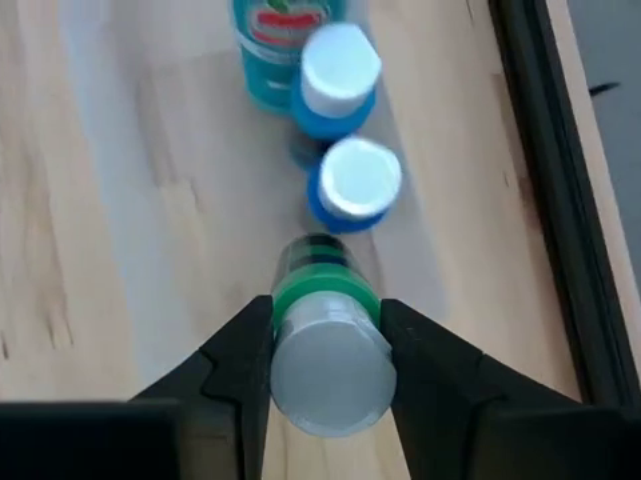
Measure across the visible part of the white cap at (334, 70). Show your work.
Physical size: about 2.7 cm
Edges: (301, 70), (381, 70)
Size in pixels = 381 - 301 = 80 px
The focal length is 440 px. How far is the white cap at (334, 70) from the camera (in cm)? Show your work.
Distance from the camera = focal length * physical size / size in pixels = 440 * 2.7 / 80 = 14.8 cm
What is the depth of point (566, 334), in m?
0.242
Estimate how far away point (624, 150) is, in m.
1.101
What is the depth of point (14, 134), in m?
0.246
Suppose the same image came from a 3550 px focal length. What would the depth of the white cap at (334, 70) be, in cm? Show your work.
Distance from the camera = focal length * physical size / size in pixels = 3550 * 2.7 / 80 = 119.8 cm
